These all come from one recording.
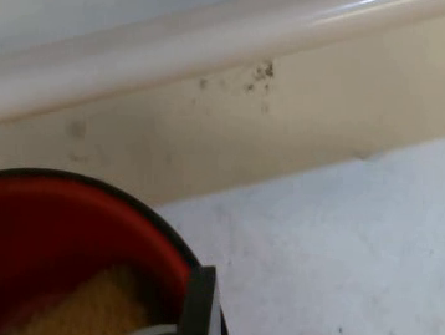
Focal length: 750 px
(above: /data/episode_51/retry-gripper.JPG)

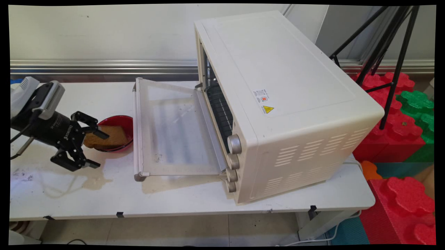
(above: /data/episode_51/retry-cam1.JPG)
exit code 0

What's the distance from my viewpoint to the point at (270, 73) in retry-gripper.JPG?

33.4 cm

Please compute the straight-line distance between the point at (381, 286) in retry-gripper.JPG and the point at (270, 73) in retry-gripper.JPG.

10.4 cm

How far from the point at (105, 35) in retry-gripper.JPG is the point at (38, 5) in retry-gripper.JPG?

14.4 cm

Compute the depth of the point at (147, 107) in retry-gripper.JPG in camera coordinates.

33.7 cm

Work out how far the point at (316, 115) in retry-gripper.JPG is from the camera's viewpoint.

32.7 cm

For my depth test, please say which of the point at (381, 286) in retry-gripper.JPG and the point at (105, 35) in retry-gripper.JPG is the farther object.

the point at (381, 286) in retry-gripper.JPG

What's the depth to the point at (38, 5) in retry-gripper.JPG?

35.4 cm

